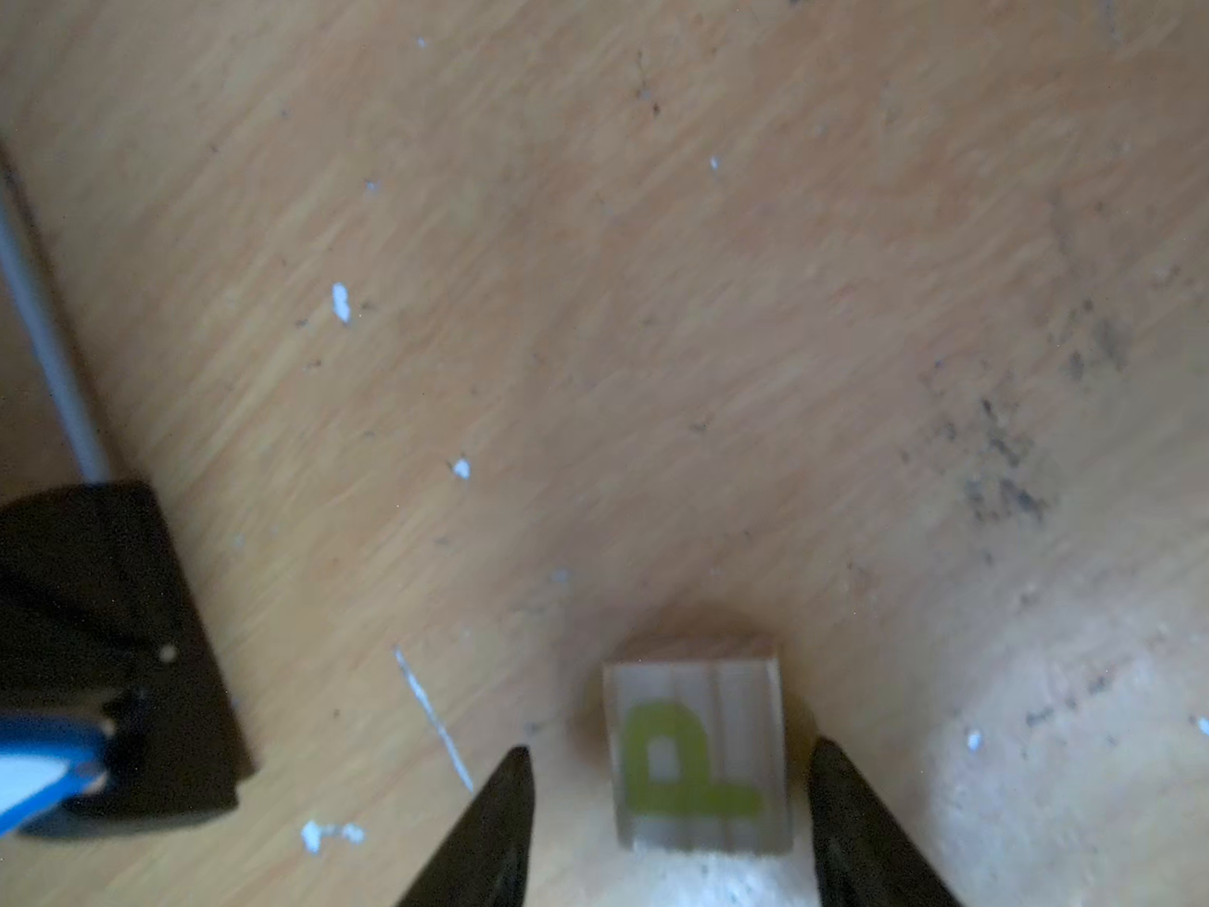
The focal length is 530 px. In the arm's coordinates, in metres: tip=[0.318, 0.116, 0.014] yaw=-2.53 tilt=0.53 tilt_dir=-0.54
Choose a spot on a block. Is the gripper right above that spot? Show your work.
Block: pixel (689, 690)
Spot straight below the gripper: (652, 776)
Gap right in the image ≈ 0.007 m
Gap up in the image ≈ 0.016 m
Image right, in the arm's axes = (cos(yaw), sin(yaw)) = (cos(-2.53), sin(-2.53)) = (-0.819, -0.574)
Image up, in the arm's axes = (-sin(yaw), cos(yaw)) = (0.574, -0.819)
Move = gap right × image right + gap up × image up = 0.007 × (-0.819, -0.574) + 0.016 × (0.574, -0.819) = (0.003, -0.017) m
Target = tip + move = (0.318, 0.116) + (0.003, -0.017) = (0.321, 0.099) m
Length of the move = √(0.003² + (-0.017)²) = 0.017 m
Lined up (within 0.02 m)? 0.017 < 0.02, so yes
